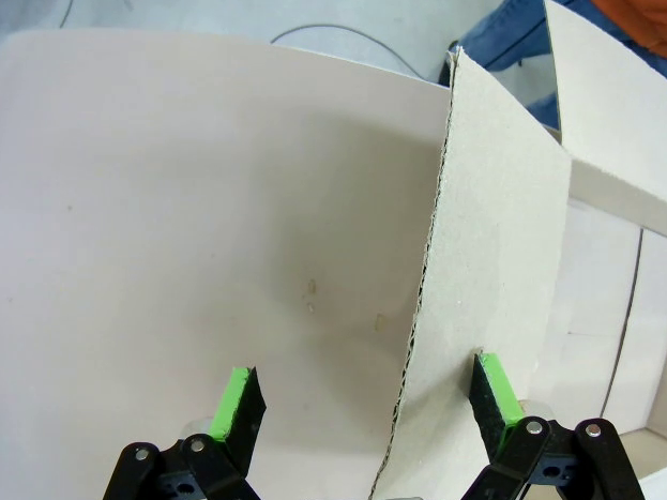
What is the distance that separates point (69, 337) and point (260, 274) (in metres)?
0.161

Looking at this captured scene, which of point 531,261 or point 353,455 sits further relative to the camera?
point 353,455

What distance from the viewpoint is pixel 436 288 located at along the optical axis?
0.121 m

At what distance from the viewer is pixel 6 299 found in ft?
0.762

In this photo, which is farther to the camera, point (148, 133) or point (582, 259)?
point (582, 259)

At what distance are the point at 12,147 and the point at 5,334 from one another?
153mm

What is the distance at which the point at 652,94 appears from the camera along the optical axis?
0.226 m

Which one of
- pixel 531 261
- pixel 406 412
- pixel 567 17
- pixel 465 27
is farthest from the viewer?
pixel 465 27

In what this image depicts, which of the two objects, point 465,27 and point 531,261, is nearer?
point 531,261

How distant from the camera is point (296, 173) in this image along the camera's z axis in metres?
0.269

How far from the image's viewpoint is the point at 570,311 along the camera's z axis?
0.313 meters

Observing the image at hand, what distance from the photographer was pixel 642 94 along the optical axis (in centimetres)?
22.2

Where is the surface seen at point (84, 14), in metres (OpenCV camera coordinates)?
(-0.907, -0.861, 1.015)

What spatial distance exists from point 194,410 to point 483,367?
22.4cm

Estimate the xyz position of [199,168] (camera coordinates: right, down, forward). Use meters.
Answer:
(-0.094, -0.057, 0.257)

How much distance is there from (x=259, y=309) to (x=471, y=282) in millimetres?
173

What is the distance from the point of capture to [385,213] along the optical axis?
28.1 cm

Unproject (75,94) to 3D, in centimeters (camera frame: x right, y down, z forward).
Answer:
(-19.9, -12.0, 23.6)

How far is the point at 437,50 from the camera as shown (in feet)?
4.010

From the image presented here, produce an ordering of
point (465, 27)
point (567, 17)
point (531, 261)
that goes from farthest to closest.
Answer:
point (465, 27)
point (567, 17)
point (531, 261)

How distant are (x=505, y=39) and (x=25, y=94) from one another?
1.099 m

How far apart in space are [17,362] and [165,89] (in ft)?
0.826

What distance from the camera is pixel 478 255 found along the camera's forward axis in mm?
133
